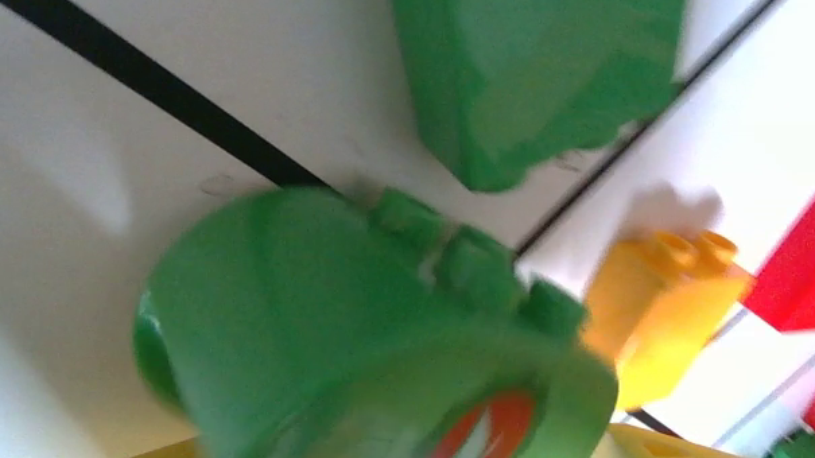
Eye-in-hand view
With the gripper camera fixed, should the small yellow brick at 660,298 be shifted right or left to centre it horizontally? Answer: left
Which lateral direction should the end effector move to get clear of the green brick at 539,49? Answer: left
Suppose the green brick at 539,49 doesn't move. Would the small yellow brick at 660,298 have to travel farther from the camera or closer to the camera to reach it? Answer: closer
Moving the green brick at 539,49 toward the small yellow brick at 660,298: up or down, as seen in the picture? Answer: down
